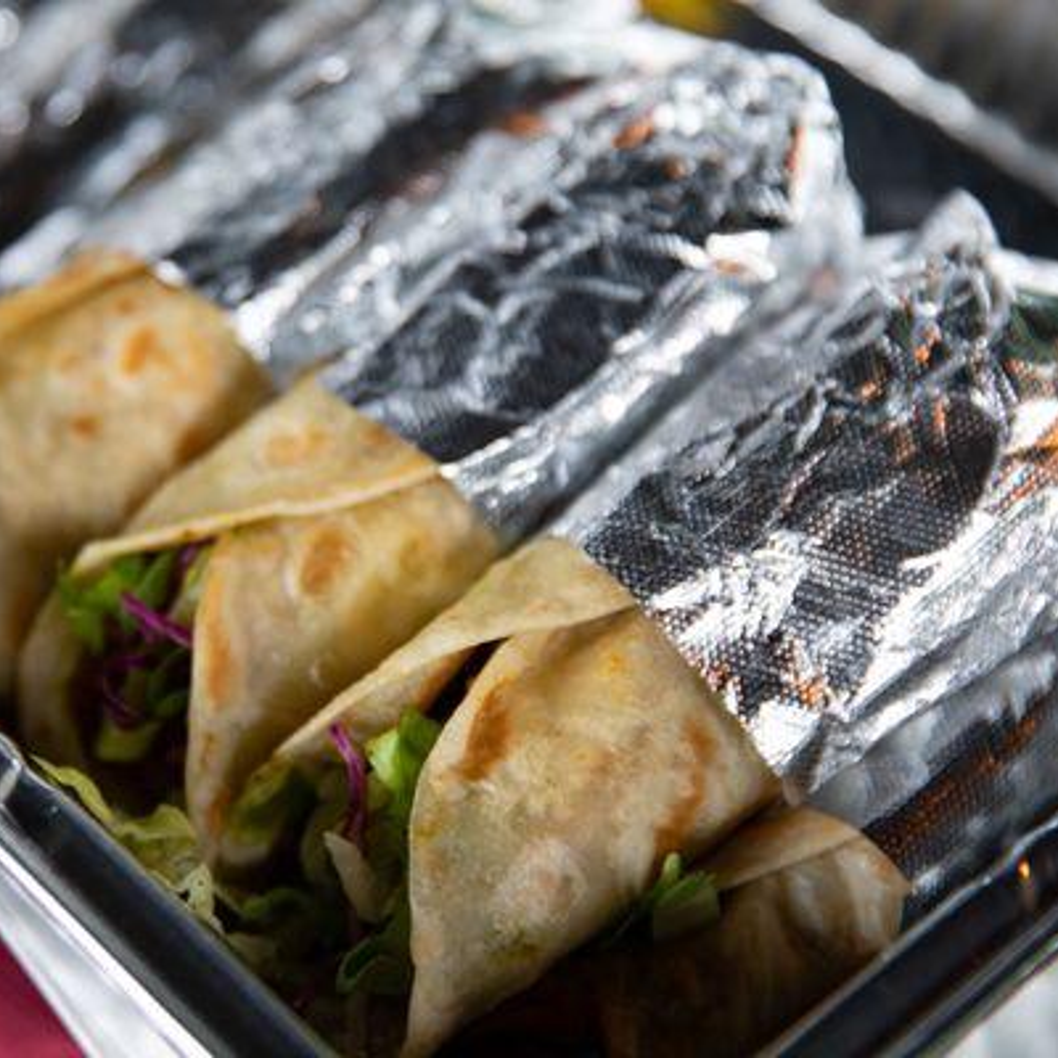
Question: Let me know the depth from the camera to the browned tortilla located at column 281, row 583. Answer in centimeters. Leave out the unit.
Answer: 35.9

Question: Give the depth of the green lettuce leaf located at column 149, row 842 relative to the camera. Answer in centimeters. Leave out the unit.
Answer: 34.5

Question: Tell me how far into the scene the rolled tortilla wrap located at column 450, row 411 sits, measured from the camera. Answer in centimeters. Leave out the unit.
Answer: 36.9

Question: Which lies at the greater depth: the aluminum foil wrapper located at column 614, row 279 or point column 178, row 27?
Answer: point column 178, row 27

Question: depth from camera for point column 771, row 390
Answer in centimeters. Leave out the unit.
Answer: 36.1

